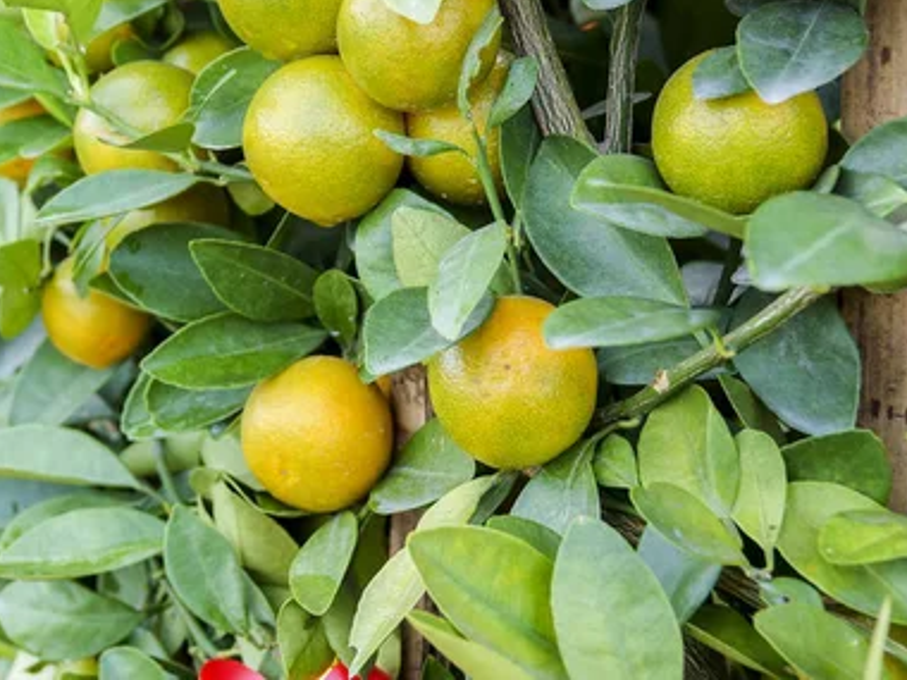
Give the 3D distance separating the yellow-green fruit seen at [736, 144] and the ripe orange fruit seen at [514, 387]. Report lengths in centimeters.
approx 7.5 centimeters

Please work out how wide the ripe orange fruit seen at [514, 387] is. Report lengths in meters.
About 0.037 meters.

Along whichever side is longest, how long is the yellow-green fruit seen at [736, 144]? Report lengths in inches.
Maybe 1.5 inches.

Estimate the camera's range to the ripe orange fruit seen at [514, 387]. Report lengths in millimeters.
Looks like 470 millimeters.

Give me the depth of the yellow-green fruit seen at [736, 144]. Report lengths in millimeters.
Approximately 454 millimeters.

